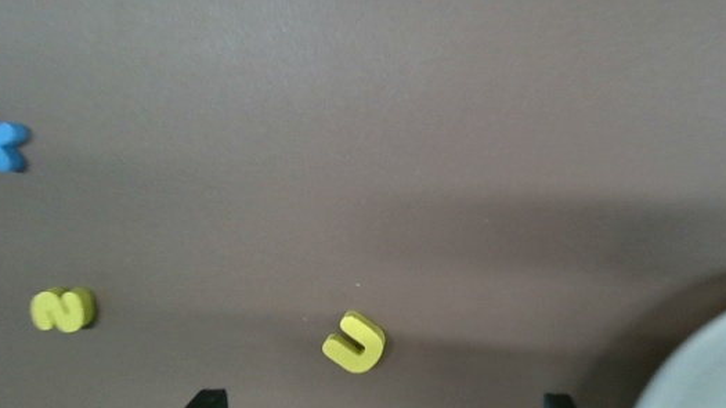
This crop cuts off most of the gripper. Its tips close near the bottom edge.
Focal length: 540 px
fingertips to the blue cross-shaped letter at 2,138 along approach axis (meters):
0.08
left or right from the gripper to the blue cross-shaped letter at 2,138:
left
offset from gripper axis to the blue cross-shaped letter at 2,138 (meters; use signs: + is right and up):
[-0.18, 0.08]
